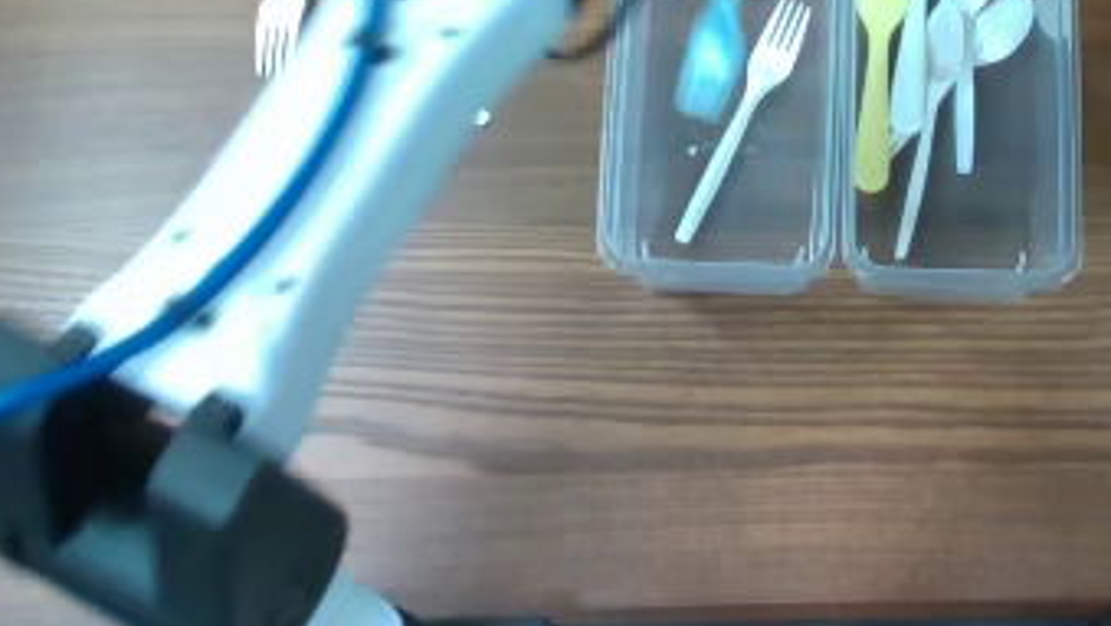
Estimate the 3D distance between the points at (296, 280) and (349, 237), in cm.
2.1
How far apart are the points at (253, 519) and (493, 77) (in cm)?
15.6
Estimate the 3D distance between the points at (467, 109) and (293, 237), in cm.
7.7
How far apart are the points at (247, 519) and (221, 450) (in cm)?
2.0
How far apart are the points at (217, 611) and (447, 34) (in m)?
0.177
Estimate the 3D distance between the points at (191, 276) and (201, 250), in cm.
0.8
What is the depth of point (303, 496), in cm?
43.5
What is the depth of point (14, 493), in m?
0.423
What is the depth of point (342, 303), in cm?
45.3
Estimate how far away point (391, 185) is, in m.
0.453
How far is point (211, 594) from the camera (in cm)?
41.1
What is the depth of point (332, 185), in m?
0.437
